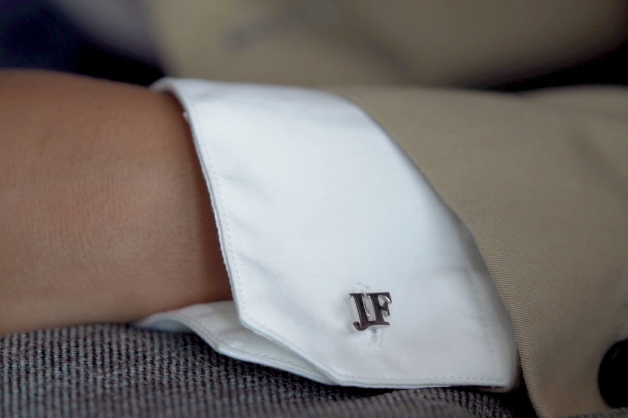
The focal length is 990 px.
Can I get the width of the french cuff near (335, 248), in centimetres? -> 5.5 centimetres
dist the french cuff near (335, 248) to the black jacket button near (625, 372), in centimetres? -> 6.9 centimetres
